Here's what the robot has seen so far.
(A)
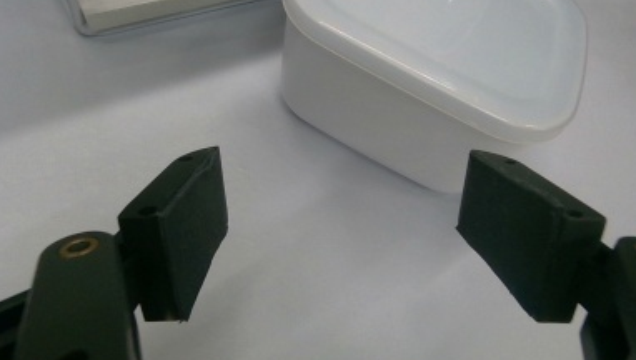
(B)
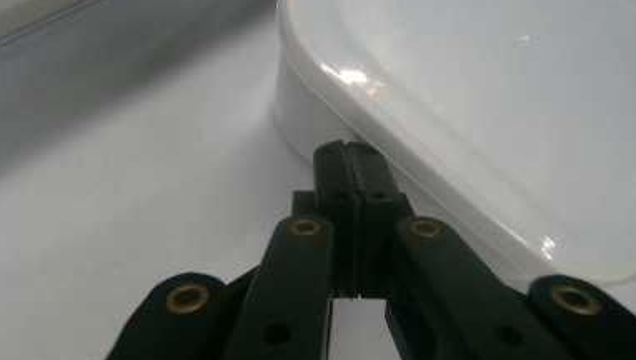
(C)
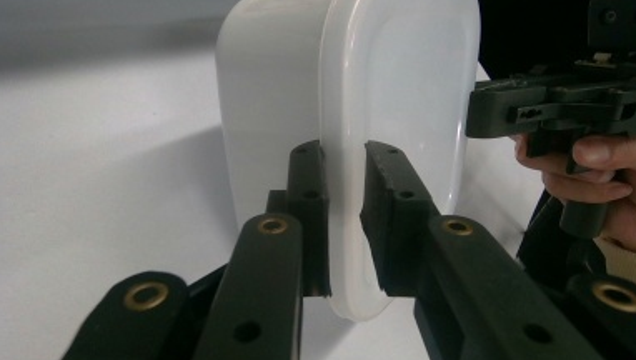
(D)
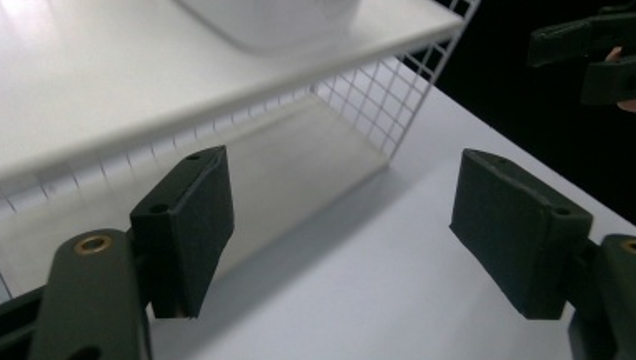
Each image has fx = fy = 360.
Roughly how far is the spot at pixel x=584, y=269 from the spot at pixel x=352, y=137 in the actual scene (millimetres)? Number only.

412

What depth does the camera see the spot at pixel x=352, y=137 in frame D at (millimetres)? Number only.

475

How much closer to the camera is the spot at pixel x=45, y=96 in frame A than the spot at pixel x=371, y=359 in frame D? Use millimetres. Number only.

149

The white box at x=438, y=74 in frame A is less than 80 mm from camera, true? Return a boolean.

false

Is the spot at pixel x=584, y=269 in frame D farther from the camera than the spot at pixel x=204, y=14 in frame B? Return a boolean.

false

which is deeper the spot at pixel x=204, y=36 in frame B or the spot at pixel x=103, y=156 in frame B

spot at pixel x=204, y=36 in frame B

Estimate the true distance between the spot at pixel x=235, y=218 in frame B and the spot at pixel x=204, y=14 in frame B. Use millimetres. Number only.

93

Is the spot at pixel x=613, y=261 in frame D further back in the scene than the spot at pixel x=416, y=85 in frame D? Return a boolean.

false

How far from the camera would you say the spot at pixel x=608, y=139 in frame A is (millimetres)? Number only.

233

